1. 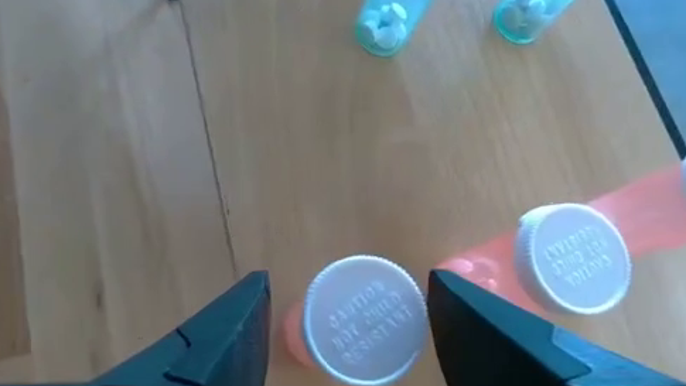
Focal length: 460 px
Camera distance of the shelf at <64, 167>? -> ~28.5 cm
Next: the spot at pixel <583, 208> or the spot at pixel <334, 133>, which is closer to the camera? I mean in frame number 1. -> The spot at pixel <583, 208>
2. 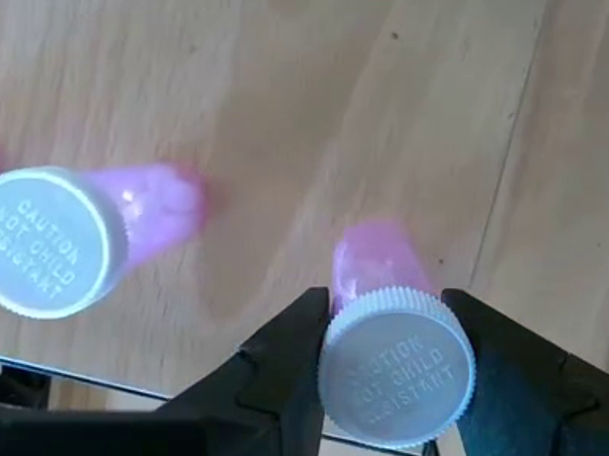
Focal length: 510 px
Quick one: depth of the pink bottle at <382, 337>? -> ~7.7 cm
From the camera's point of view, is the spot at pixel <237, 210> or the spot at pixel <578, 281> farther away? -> The spot at pixel <578, 281>
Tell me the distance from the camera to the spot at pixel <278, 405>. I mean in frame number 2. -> ~6.1 cm
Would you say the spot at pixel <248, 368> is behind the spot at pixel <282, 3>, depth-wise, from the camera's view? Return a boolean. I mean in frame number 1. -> False
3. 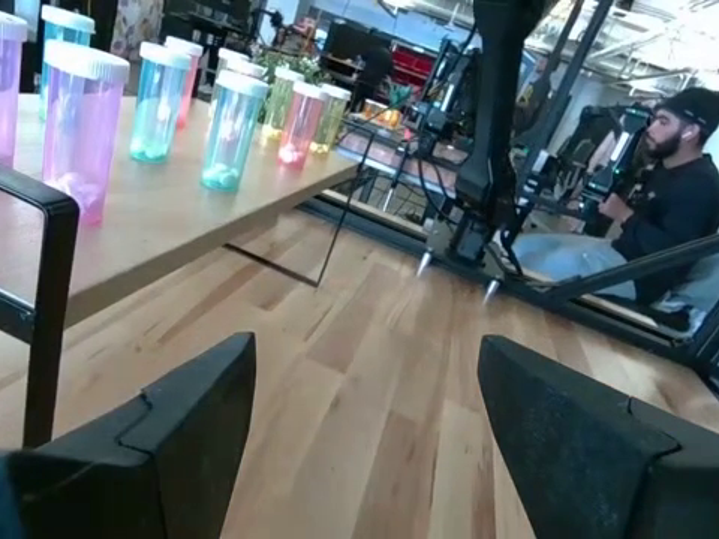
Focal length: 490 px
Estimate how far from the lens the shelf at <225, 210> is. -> ~23.9 cm
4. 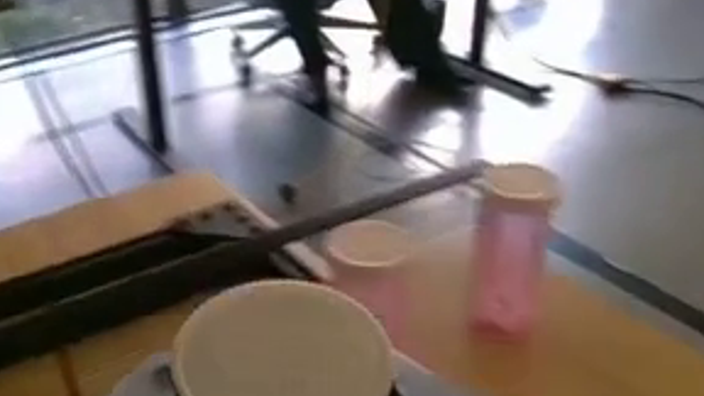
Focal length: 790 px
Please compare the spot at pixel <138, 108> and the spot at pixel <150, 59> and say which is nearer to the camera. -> The spot at pixel <150, 59>
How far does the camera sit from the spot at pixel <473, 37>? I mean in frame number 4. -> ~328.2 cm
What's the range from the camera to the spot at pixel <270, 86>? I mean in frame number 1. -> ~17.3 cm
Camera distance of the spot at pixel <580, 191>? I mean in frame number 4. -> ~245.5 cm
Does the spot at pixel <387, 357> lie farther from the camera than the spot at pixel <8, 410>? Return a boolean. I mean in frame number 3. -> True
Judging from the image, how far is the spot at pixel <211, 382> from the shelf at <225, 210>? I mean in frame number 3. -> ~17.4 cm
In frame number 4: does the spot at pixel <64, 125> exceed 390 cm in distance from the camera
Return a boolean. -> False
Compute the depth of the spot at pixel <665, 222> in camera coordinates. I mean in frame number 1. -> ~14.0 cm
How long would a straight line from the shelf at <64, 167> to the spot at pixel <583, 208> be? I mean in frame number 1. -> ~29.5 cm
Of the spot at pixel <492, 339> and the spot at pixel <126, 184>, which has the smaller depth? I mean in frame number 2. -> The spot at pixel <492, 339>
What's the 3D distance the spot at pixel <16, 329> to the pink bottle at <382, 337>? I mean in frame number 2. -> ~13.4 cm
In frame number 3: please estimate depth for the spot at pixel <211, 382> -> ~7.7 cm
